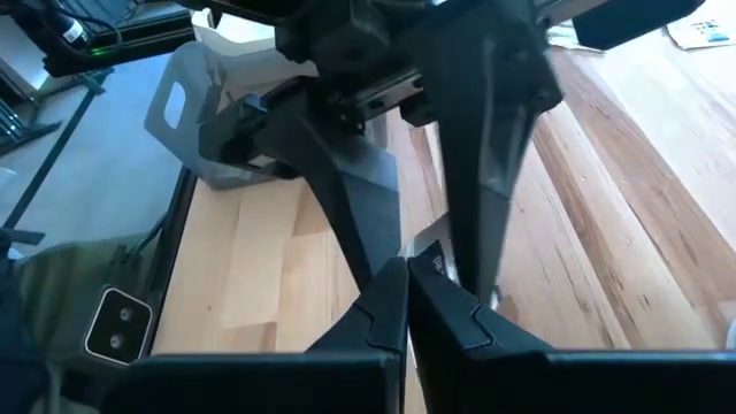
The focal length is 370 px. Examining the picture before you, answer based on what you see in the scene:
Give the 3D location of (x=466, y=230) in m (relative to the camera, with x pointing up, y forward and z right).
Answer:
(-0.007, 0.114, 0.028)

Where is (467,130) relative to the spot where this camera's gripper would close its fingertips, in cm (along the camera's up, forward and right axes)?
(4.3, 0.6, 1.8)

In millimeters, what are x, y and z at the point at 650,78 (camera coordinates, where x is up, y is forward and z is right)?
(121, 344, 257)

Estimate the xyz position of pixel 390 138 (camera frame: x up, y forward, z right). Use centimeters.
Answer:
(6.7, 35.8, 1.5)

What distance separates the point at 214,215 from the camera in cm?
33.7

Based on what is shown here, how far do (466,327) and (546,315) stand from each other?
0.202 metres

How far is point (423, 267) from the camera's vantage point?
0.318 ft

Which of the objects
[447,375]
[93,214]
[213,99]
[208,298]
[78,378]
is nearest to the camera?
[447,375]

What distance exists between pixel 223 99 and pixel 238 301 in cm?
25.1

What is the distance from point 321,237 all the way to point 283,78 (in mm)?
214

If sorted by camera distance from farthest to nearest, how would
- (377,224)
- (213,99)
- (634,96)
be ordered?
(213,99), (634,96), (377,224)

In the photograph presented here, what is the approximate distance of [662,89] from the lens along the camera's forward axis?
0.334m

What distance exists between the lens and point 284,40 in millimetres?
131

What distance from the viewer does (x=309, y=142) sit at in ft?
0.456

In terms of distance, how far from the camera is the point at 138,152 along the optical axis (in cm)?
181.4

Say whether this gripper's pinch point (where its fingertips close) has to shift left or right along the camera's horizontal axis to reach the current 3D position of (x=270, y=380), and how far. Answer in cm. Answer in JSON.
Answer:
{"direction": "left", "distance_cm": 2.0}

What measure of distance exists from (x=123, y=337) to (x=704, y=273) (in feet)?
1.251

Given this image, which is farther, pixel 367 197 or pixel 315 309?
pixel 315 309

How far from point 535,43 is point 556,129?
23.4 cm

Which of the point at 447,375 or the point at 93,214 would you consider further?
the point at 93,214

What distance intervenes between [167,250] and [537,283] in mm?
299

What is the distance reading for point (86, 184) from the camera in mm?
1737

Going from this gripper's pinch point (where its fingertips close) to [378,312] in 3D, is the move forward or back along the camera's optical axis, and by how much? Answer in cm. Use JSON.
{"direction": "back", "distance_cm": 3.8}

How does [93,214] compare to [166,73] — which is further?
[93,214]

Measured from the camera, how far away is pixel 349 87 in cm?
14.3

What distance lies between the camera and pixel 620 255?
0.823 feet

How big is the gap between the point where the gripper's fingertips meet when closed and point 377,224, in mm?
42
